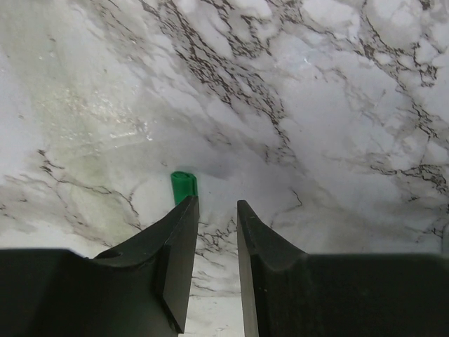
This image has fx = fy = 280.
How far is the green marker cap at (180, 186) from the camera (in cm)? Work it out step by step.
Physical span ≈ 1.5 cm
Edges: (172, 188), (196, 184)
Span in pixels = √((196 − 172)² + (188 − 184)²) = 24 px
Depth = focal length × physical span ÷ span in pixels = 280 × 1.5 ÷ 24 = 17.5 cm
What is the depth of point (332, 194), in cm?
18.4
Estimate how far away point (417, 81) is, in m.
0.155
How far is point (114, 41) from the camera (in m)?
0.130
